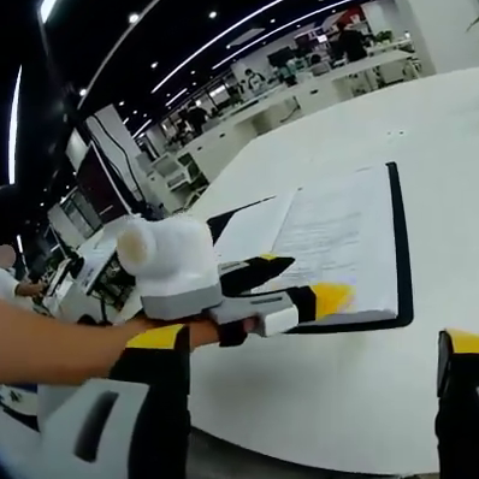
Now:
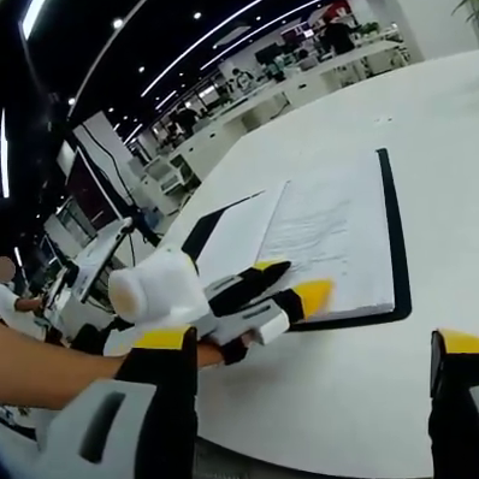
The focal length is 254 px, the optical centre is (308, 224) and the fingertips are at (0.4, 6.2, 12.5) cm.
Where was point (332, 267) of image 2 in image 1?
[341, 275]
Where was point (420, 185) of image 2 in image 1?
[427, 200]
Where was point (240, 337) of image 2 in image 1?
[242, 321]
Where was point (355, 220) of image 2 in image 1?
[365, 232]
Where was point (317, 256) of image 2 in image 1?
[327, 265]
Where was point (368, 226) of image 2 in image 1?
[377, 238]
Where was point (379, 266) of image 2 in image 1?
[385, 275]
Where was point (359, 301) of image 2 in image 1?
[365, 306]
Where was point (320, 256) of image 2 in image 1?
[330, 265]
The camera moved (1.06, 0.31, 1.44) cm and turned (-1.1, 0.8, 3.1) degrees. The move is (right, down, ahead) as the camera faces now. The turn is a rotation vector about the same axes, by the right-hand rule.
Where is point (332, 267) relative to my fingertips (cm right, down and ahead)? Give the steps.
Match in image 1: (341, 275)
Lens distortion: small
Without the rotation = (341, 275) rotated by (1.1, -0.8, -3.1) degrees = (340, 268)
Parallax in x = 340 - 332 = 8 px, too small to triangulate
Estimated depth ≈ 27.0 cm
Right of the camera = (x - centre x) · depth / focal length = (332 - 308) · 27.0 / 254 = 2.6 cm
Down from the camera = (y - centre y) · depth / focal length = (267 - 224) · 27.0 / 254 = 4.6 cm
Offset = (right, down, depth) - fingertips = (2.6, 4.6, 27.0) - (0.4, 6.2, 12.5) = (2.2, -1.6, 14.5) cm
Would closing now pinch that exact spot? no
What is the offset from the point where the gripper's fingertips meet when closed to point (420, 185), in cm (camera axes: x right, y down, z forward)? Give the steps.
Match in image 1: (427, 200)
Lens distortion: too large to triangulate
Estimated depth ≈ 31.4 cm
Right of the camera ≈ 14.9 cm
Down from the camera ≈ -5.2 cm
Offset = (right, down, depth) - fingertips = (14.9, -5.2, 31.4) - (0.4, 6.2, 12.5) = (14.5, -11.4, 18.9) cm
Would closing now pinch that exact spot? no
